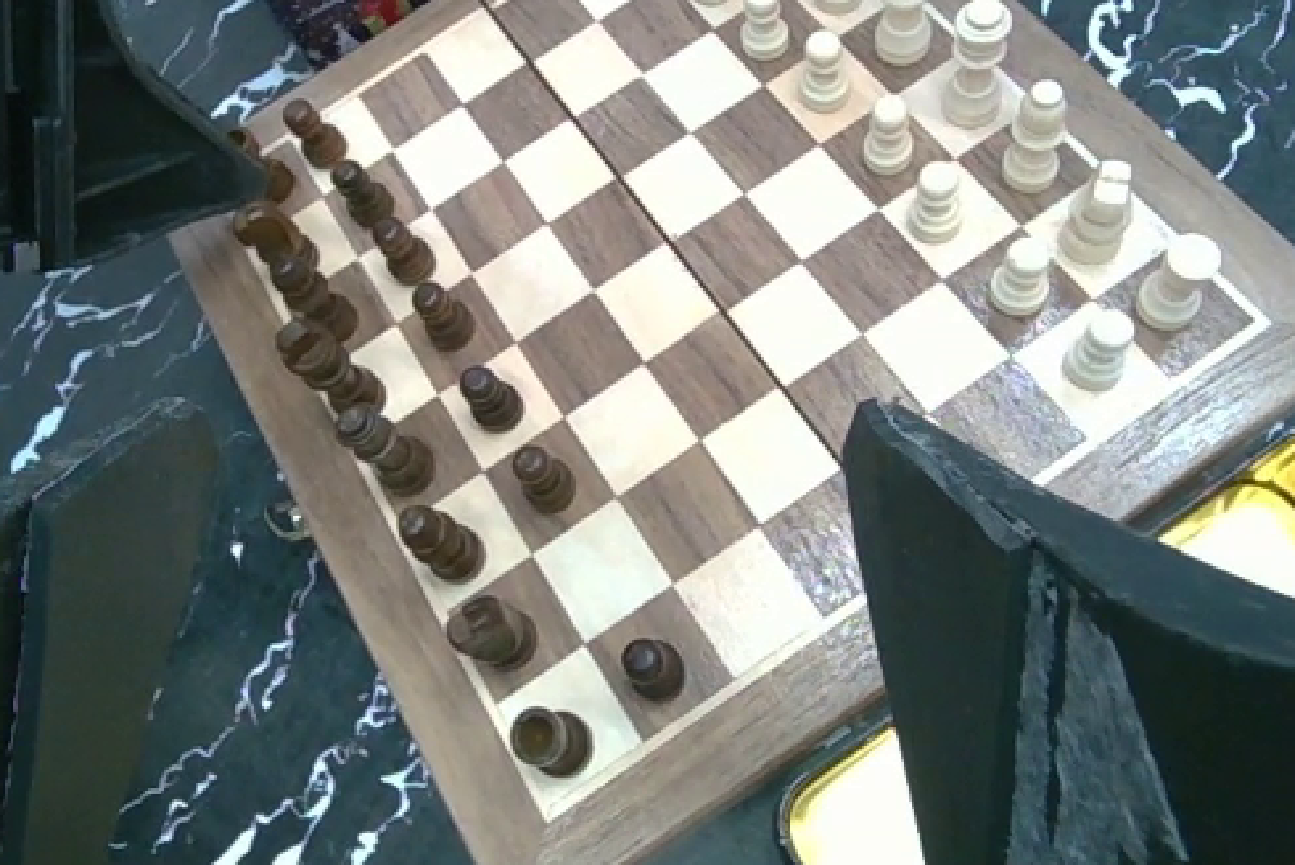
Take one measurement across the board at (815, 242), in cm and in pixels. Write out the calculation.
True size ≈ 28.2 cm
Edges: (332, 567), (1080, 64)
Size in the image = √((1080 − 332)² + (567 − 64)²) = 901 px
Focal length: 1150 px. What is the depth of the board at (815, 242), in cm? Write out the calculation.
Distance from the camera = focal length × true size ÷ size in the image = 1150 × 28.2 ÷ 901 = 36.0 cm
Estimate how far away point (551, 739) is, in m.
0.290
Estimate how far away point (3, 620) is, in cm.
9.5
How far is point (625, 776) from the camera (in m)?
0.303
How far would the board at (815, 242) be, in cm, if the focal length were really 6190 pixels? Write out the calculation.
Distance from the camera = focal length × true size ÷ size in the image = 6190 × 28.2 ÷ 901 = 193.7 cm
